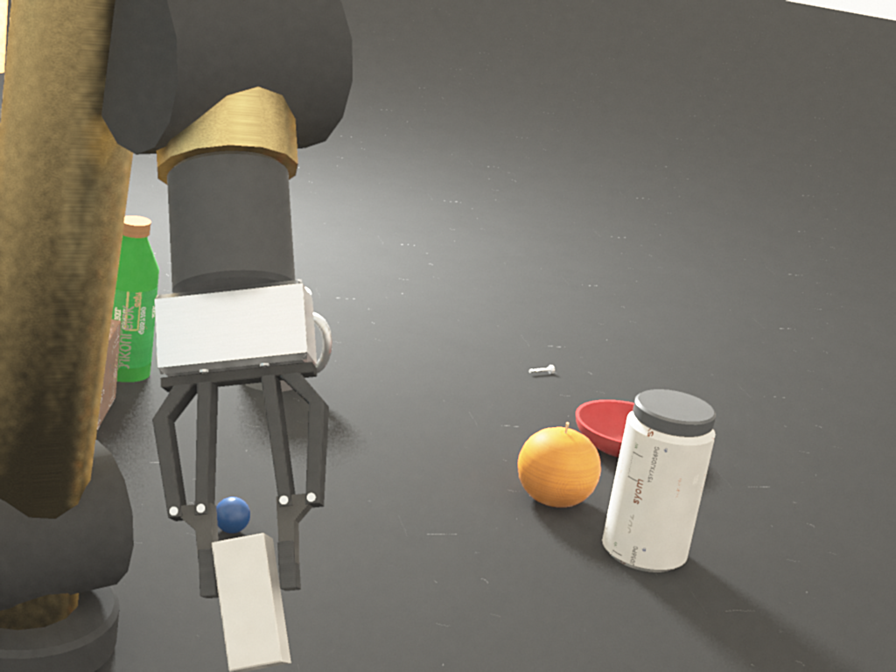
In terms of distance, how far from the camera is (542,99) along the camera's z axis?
3226 millimetres

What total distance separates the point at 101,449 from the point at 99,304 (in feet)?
0.493

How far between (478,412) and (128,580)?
1.685ft

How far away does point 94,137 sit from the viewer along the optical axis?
2.995ft

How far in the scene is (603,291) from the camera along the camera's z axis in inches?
81.21

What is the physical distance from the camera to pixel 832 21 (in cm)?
520.9

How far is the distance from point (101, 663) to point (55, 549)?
103 millimetres

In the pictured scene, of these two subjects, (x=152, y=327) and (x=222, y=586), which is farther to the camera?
(x=152, y=327)

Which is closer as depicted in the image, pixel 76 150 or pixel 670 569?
pixel 76 150

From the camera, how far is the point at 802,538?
1.448 m

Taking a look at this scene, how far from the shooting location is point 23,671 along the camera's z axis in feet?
3.394

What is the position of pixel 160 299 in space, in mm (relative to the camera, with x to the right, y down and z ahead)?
(-161, -20, 855)

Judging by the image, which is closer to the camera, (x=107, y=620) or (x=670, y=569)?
(x=107, y=620)

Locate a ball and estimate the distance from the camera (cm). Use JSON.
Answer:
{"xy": [233, 514], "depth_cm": 127.9}

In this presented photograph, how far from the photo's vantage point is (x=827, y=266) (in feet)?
7.687

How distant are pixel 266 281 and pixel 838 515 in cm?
84.2

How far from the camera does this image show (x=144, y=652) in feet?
3.653

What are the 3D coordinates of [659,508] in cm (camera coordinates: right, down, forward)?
(18.1, 14.8, 131.4)

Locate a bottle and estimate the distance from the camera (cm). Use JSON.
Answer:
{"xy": [136, 300], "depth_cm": 152.6}
